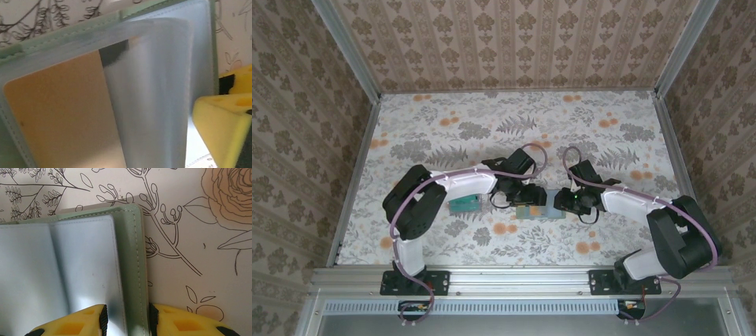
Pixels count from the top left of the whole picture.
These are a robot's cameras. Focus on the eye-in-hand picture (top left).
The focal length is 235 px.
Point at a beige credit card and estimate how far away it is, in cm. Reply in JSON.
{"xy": [71, 136], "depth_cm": 10.1}
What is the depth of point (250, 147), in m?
0.097
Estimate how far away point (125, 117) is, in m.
0.115
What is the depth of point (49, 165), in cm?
9.9
